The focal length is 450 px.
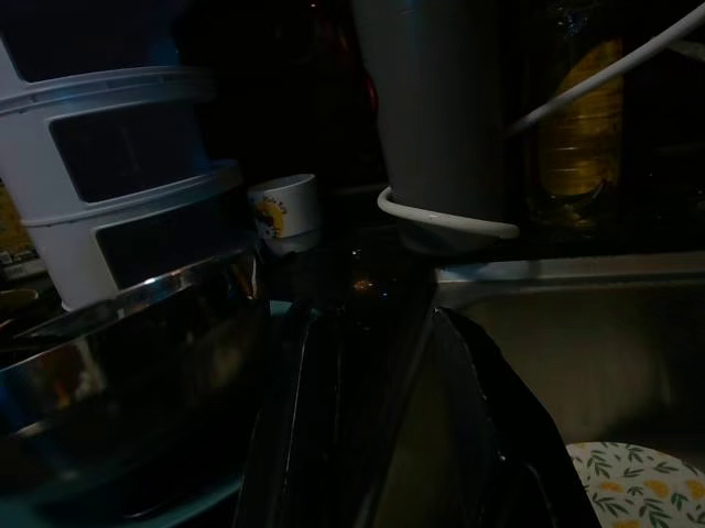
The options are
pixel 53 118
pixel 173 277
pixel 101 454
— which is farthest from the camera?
pixel 53 118

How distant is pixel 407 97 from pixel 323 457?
14.03 inches

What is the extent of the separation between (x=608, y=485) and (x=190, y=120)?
546 millimetres

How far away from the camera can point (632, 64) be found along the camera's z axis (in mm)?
323

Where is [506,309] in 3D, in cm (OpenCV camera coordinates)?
(13.3, 4.7, 38.2)

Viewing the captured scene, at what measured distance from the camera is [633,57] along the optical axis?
0.320 metres

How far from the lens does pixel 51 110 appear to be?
376mm

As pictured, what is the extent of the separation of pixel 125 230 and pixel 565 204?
0.424 m

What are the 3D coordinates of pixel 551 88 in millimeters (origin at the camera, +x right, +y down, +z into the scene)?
(181, -152, 402)

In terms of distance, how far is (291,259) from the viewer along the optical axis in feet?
1.634

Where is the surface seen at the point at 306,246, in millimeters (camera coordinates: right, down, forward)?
(-53, -10, 508)

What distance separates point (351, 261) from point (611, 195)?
0.253 metres

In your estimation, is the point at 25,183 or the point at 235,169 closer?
the point at 25,183

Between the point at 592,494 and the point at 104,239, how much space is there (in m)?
0.486

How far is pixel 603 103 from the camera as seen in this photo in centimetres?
37.9

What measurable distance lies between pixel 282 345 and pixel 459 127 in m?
0.336

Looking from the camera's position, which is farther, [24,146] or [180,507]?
[24,146]

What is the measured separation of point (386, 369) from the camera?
0.290 meters

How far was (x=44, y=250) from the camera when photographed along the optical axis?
16.70 inches

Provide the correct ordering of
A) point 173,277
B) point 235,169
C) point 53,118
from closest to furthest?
point 173,277
point 53,118
point 235,169

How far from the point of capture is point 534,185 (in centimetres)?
43.7

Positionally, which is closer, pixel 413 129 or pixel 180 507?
pixel 180 507

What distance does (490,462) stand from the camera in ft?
0.213
